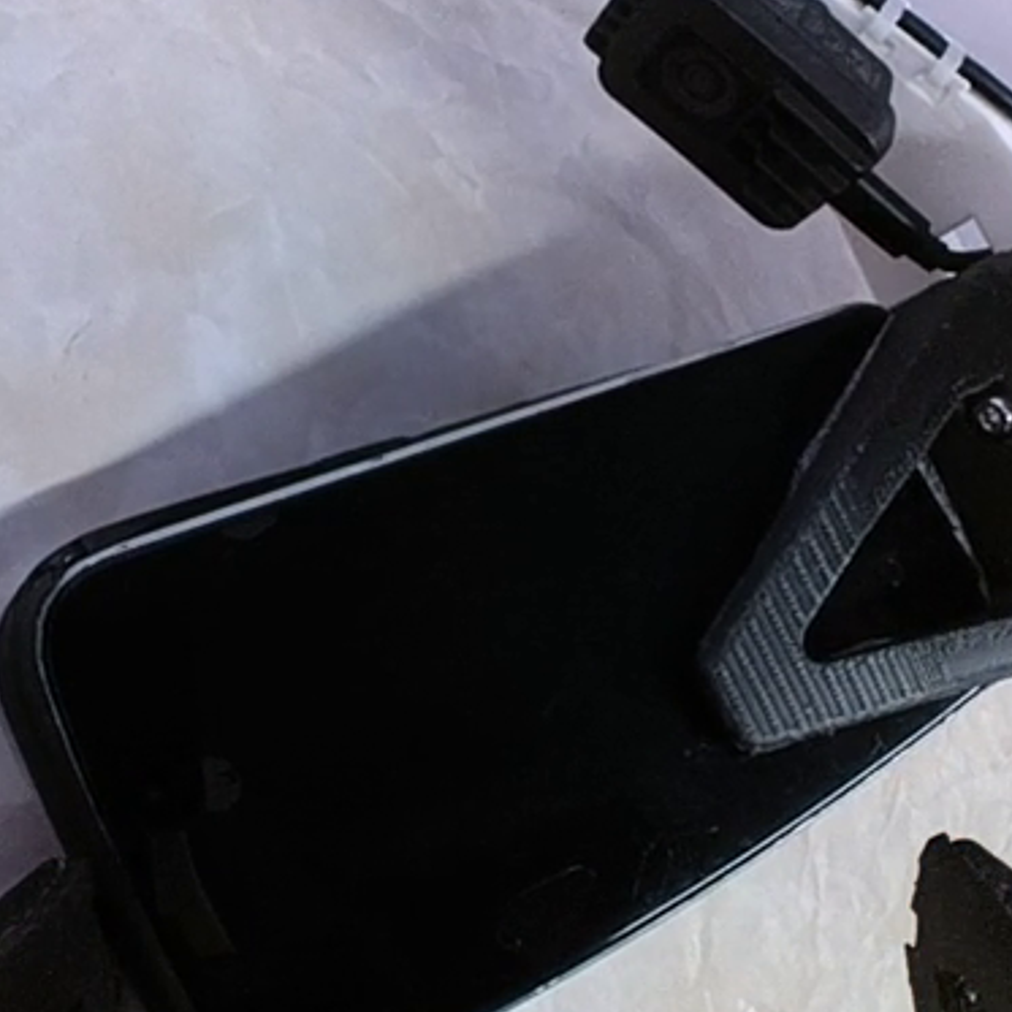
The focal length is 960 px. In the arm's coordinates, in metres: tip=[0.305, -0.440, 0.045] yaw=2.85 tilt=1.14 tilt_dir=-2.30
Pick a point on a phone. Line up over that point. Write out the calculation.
Phone: at (413, 793)
Going straight down, the gripper lands at: (445, 917)
Gap right in the picture ≈ -0.005 m
Gap up in the picture ≈ 0.014 m
Picture right, in the arm's axes = (cos(yaw), sin(yaw)) = (cos(2.85), sin(2.85)) = (-0.958, 0.287)
Picture up, in the arm's axes = (-sin(yaw), cos(yaw)) = (-0.287, -0.958)
Move = gap right × picture right + gap up × picture up = -0.005 × (-0.958, 0.287) + 0.014 × (-0.287, -0.958) = (0.001, -0.015) m
New position = tip + move = (0.305, -0.440) + (0.001, -0.015) = (0.306, -0.455) m
Distance to move = √(0.001² + (-0.015)²) = 0.015 m
Lined up already (within 0.02 m)? 0.015 < 0.02, so yes
